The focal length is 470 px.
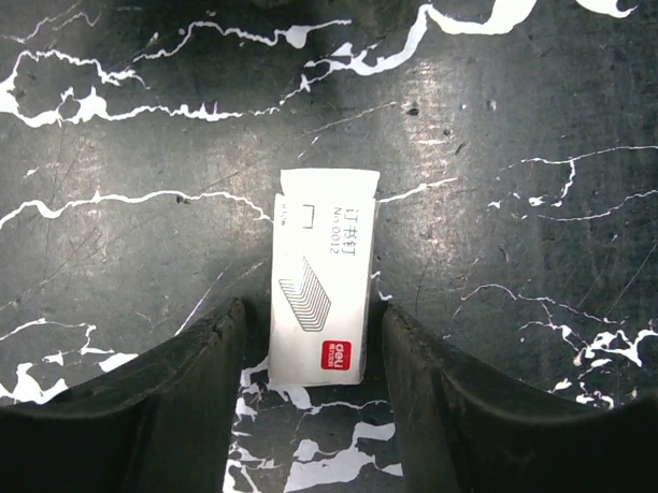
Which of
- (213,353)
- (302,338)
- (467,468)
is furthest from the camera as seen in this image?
(302,338)

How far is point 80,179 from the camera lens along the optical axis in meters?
0.147

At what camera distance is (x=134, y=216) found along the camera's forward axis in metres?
0.149

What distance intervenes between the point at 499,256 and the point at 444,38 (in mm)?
72

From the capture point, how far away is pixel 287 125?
0.149m

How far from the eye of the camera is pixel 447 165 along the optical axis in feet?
0.495

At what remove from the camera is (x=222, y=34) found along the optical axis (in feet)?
0.481

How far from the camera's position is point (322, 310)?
0.434 feet

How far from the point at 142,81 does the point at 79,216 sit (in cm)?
4.8

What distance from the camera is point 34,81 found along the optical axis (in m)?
0.145

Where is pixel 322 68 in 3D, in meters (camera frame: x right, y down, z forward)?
(-0.002, -0.057, 0.148)

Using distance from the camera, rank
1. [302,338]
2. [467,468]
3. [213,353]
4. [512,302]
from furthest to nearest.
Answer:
[512,302], [302,338], [213,353], [467,468]

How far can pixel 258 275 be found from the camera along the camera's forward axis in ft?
0.495

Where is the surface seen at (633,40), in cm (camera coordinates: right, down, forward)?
(9.8, -6.6, 15.1)

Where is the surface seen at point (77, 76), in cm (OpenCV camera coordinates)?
(-8.0, -5.4, 14.6)

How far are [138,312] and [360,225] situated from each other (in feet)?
0.258

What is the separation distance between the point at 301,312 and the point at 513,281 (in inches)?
2.84

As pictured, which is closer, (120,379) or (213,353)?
(120,379)

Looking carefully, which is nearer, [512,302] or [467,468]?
[467,468]

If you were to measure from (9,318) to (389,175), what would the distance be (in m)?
0.133

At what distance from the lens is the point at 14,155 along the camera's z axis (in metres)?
0.146

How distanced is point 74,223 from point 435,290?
0.119 metres
